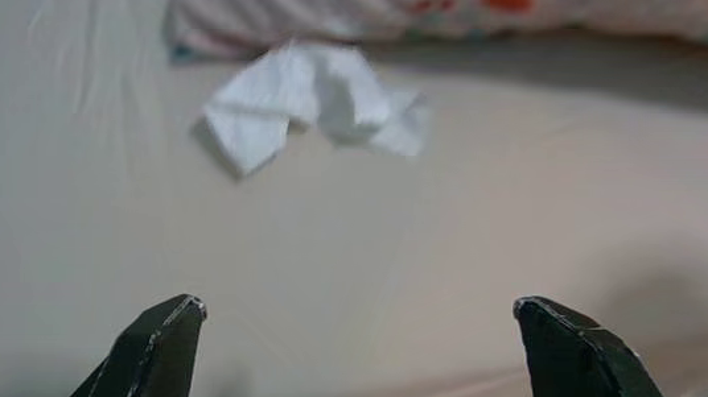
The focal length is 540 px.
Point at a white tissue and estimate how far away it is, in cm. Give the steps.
Location: (322, 86)
Endpoints: (204, 115), (416, 93)
Apparent size = sqrt((416 - 204)**2 + (115 - 93)**2) = 213 px
True size ~ 13.5 cm
Depth = focal length * true size / apparent size = 540 * 13.5 / 213 = 34.2 cm
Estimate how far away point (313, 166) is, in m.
0.335
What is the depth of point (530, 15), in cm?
29.0
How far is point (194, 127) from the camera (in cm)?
36.0
